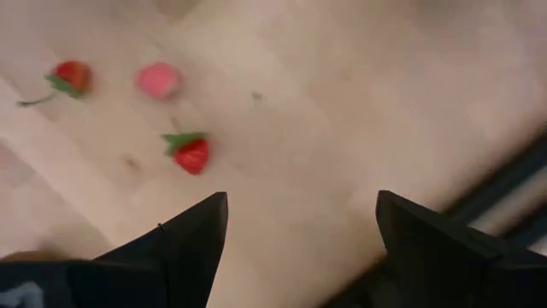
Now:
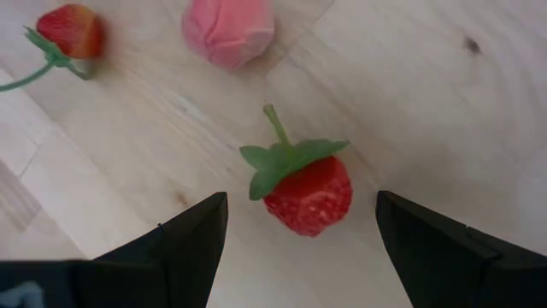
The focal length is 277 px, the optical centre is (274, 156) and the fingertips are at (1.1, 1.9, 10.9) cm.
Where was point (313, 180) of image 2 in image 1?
[193, 148]
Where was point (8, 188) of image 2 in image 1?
[6, 160]
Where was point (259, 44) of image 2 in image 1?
[171, 91]
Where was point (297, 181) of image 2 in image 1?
[186, 147]
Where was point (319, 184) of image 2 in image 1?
[195, 149]
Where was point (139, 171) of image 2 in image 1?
[106, 148]
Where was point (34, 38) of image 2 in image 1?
[51, 78]
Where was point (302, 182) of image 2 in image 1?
[188, 148]
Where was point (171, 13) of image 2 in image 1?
[126, 70]
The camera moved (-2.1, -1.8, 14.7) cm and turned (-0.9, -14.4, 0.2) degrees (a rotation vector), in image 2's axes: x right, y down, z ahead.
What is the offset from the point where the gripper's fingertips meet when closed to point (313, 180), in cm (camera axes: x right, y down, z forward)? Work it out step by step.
Same point in image 1: (193, 148)
Lens distortion: small
Corrected for the turn = (193, 148) rotated by (0.9, 14.4, -0.2) degrees = (265, 144)
Parallax in x = 265 - 313 = -48 px
Pixels from centre = 265 - 274 = -9 px
Depth = (focal length · move right - pixels from centre · move ahead) / parallax = (277 · (-2.1) - (-9) · 14.7) / (-48) = (-581.7 - (-132.3)) / (-48) = -449.4 / (-48) = 9.4 cm
Right of the camera = (x - centre x) · depth / focal length = (313 - 274) · 9.4 / 277 = 1.3 cm
Down from the camera = (y - centre y) · depth / focal length = (180 - 156) · 9.4 / 277 = 0.8 cm
From the fingertips = (right, down, depth) - fingertips = (1.3, 0.8, 9.4) - (1.1, 1.9, 10.9) = (0.2, -1.1, -1.5) cm
Is that point where the fingertips would close? maybe
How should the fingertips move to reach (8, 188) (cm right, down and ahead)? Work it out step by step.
Same point in image 1: (6, 160)
Lens distortion: small
Corrected for the turn = (6, 160) rotated by (0.9, 14.4, -0.2) degrees = (116, 156)
Parallax in x = 116 - 8 = 108 px
Pixels from centre = 116 - 274 = -158 px
Depth = (focal length · move right - pixels from centre · move ahead) / parallax = (277 · (-2.1) - (-158) · 14.7) / 108 = (-581.7 - (-2322.6)) / 108 = 1740.9 / 108 = 16.1 cm
Right of the camera ≈ -15.7 cm
Down from the camera ≈ 1.9 cm
From the fingertips = (right, down, depth) - fingertips = (-15.7, 1.9, 16.1) - (1.1, 1.9, 10.9) = (-16.8, 0.0, 5.2) cm
Is that point where the fingertips would close? no
